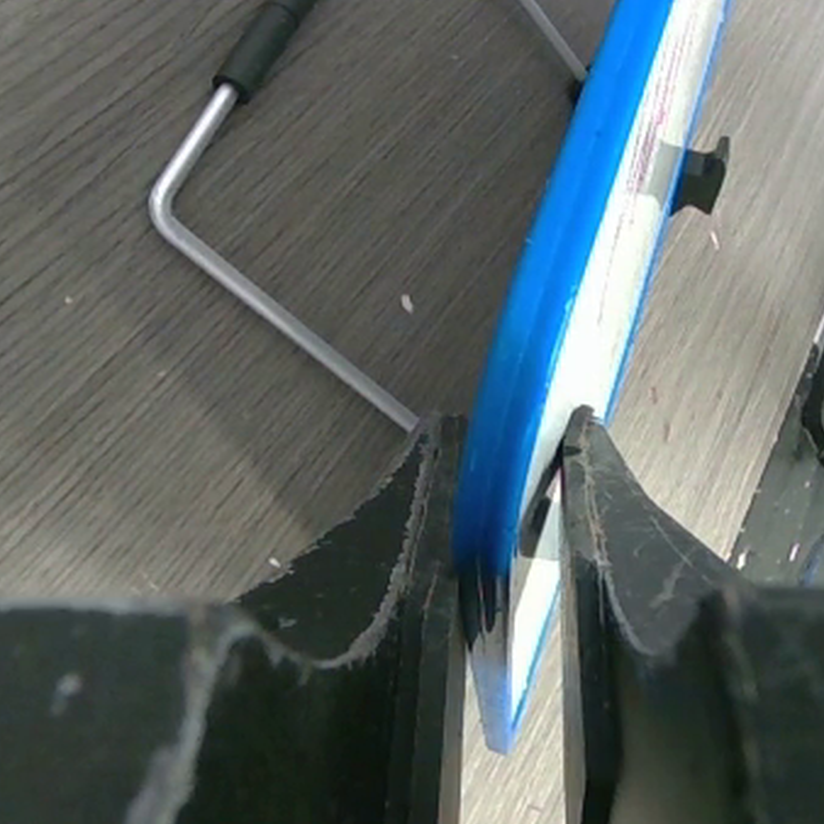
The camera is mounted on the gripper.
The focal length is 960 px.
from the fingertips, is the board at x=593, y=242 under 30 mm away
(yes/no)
No
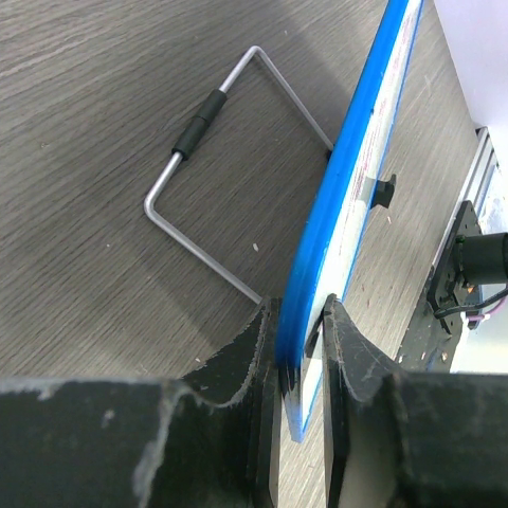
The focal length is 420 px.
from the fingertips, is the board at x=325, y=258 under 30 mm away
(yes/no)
No
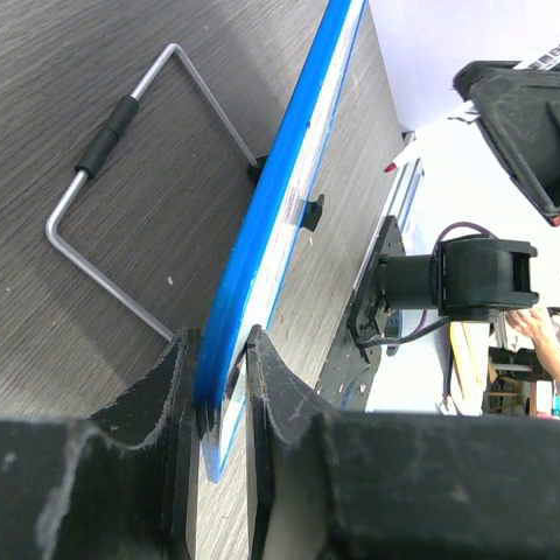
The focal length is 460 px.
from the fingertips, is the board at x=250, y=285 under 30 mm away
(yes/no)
No
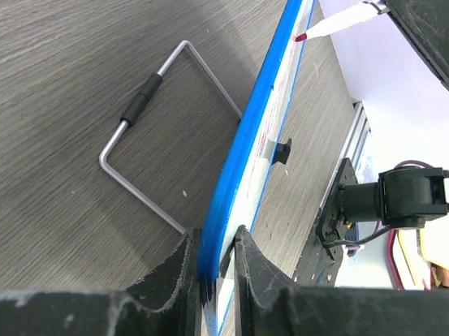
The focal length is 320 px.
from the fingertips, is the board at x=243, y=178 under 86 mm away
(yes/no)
Yes
